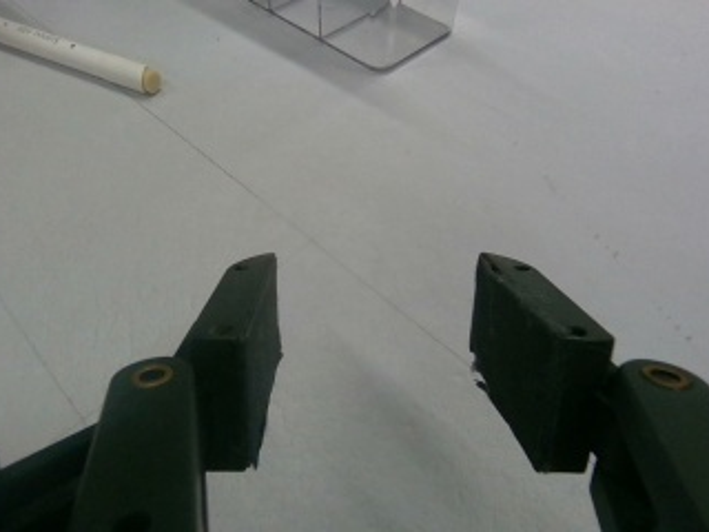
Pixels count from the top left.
depth at the pen located at 47,43: 23 cm
the pen located at 47,43 → pixel 377,289 length: 21 cm
depth to pixel 233,340: 7 cm
pixel 165,231 camera distance: 18 cm
